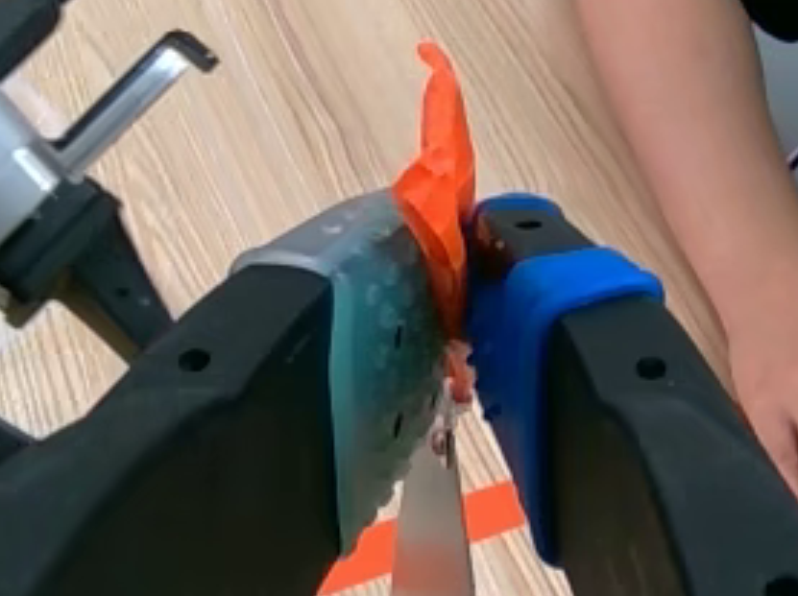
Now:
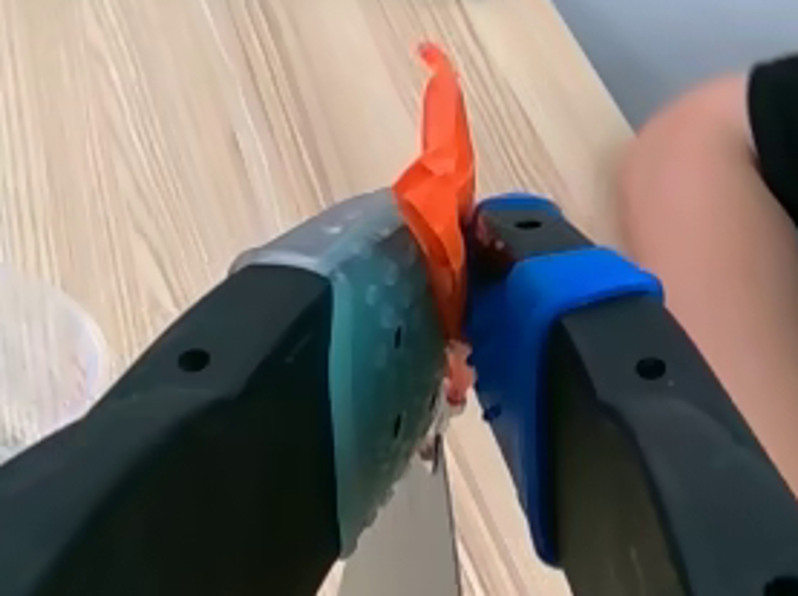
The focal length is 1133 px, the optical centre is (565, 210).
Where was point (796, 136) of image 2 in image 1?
out of view
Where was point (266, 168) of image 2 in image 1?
out of view
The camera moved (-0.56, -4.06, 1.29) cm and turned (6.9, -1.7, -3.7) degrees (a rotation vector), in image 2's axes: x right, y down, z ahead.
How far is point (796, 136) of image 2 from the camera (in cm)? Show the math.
Match in image 1: out of view, so can't triangulate
Depth by eye ≈ 59.2 cm
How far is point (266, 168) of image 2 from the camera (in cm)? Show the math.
Match in image 1: out of view, so can't triangulate
Depth by eye ≈ 60.0 cm
